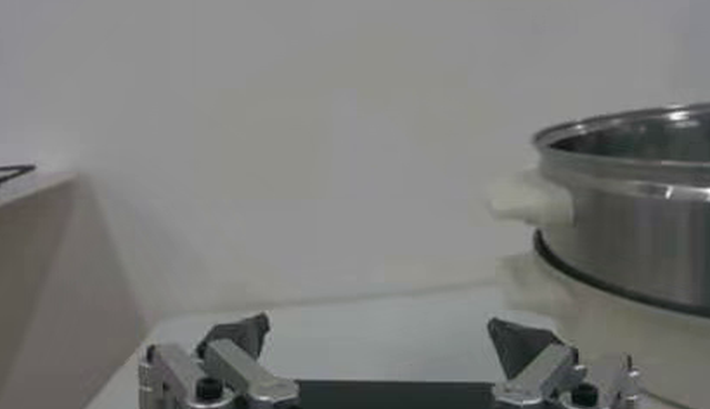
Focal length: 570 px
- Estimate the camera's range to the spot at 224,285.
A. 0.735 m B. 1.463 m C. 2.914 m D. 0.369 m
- A. 0.735 m
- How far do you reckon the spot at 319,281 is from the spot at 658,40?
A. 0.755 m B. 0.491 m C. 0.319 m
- B. 0.491 m
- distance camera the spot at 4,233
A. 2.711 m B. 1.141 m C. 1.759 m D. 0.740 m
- D. 0.740 m
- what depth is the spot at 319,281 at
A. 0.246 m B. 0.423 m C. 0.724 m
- C. 0.724 m
